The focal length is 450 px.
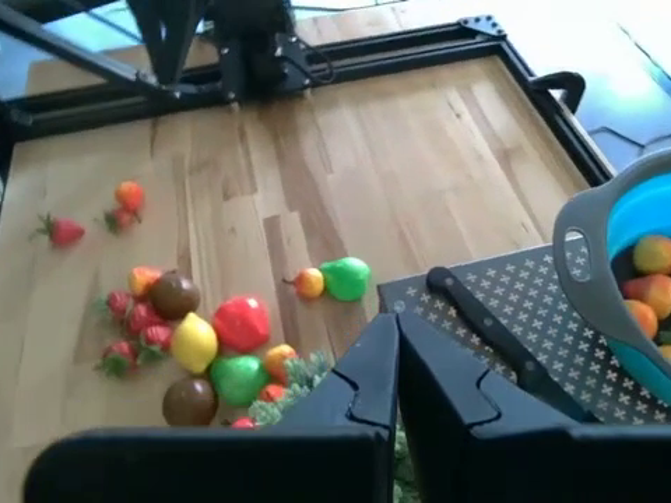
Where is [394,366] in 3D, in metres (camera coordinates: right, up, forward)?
(0.010, -0.020, 0.076)

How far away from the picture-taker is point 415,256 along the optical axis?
1.677ft

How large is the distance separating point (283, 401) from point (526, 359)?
16.6 cm

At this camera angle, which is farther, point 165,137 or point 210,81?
point 210,81

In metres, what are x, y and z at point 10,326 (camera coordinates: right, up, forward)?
(-0.344, -0.079, 0.493)

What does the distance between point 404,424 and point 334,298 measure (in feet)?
1.302

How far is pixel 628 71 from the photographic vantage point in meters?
1.978

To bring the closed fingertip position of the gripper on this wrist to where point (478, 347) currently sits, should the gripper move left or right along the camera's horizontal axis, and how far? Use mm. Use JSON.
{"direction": "right", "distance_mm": 84}

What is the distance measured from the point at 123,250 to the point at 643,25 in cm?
266.5

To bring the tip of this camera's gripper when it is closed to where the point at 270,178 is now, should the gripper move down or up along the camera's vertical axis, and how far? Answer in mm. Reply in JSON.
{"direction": "up", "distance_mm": 113}

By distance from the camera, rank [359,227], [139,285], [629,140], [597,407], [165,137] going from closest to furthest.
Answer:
[597,407]
[139,285]
[359,227]
[165,137]
[629,140]

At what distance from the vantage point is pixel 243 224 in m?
0.550

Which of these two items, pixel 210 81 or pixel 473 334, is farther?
pixel 210 81

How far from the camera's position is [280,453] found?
3.4 centimetres

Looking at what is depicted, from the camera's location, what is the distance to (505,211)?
53.8 centimetres

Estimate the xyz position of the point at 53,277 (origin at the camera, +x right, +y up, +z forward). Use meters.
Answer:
(-0.317, -0.029, 0.524)

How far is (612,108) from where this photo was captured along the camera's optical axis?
1.853m

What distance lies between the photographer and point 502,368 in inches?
11.85

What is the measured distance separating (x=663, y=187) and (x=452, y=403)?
32.5cm

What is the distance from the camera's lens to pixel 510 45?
0.684 meters

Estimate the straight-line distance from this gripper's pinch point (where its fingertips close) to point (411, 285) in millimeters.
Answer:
234

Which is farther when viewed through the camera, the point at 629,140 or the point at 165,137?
the point at 629,140

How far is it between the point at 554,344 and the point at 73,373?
44.4cm

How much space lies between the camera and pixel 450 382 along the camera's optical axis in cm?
6.9

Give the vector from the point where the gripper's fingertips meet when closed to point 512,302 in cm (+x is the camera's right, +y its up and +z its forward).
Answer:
(11.4, -1.9, 21.8)

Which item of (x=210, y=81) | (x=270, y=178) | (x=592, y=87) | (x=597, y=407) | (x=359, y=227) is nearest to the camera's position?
(x=597, y=407)

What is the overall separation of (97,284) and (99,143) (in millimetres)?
230
